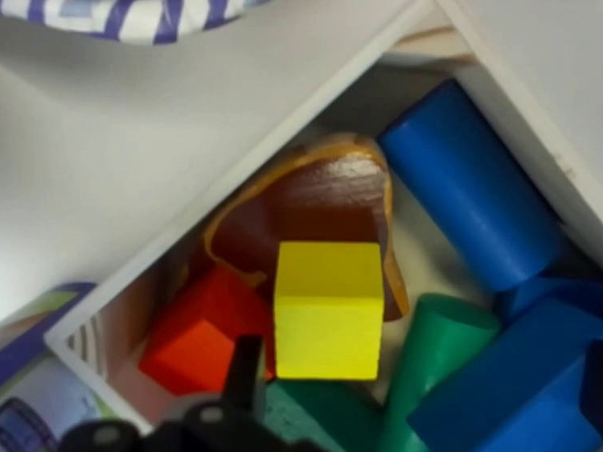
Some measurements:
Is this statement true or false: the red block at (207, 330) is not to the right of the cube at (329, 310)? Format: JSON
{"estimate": "true"}
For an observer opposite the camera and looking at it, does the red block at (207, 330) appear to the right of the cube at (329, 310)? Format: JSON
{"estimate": "yes"}
